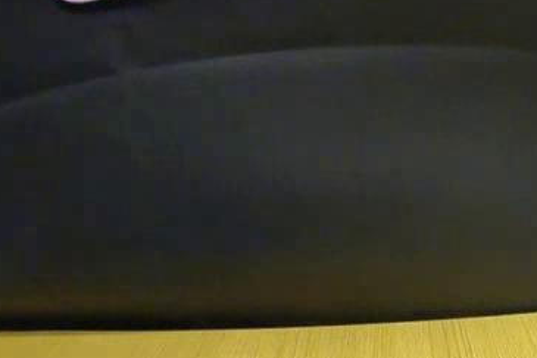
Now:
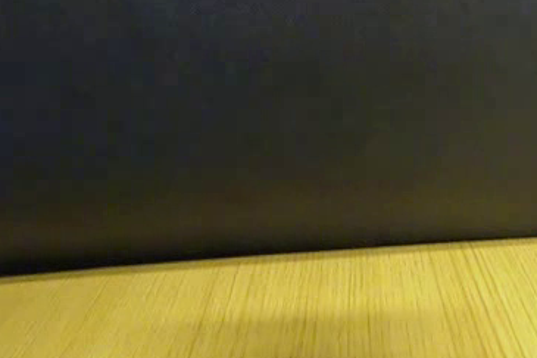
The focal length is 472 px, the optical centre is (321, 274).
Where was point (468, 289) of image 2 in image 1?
[451, 351]
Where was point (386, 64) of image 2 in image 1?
[397, 212]
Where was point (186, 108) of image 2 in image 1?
[272, 235]
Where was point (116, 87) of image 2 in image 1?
[227, 219]
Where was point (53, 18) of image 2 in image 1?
[185, 171]
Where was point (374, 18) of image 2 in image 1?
[390, 184]
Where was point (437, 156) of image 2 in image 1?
[431, 266]
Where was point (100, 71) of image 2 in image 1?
[217, 208]
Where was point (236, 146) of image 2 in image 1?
[303, 259]
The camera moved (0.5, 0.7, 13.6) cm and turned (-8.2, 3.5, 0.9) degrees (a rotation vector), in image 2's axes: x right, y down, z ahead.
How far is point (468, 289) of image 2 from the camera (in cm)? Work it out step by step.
In image 1: (451, 351)
Lens distortion: too large to triangulate
Estimated depth ≈ 23.8 cm
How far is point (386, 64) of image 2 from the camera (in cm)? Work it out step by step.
In image 1: (397, 212)
Lens distortion: too large to triangulate
Estimated depth ≈ 18.8 cm
